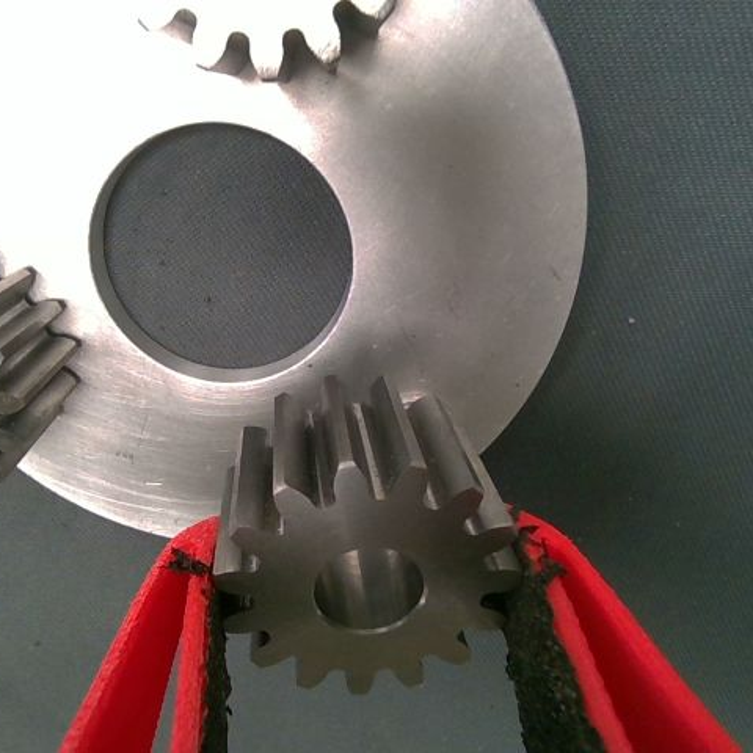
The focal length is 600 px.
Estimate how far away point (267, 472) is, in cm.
8.8
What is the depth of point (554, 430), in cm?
13.8
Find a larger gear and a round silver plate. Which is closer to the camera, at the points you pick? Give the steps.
Larger gear: at (367, 534), depth ≈ 7.7 cm
Round silver plate: at (5, 109), depth ≈ 10.5 cm
Comparison: 7.7 < 10.5
Closer: larger gear
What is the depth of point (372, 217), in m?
0.112
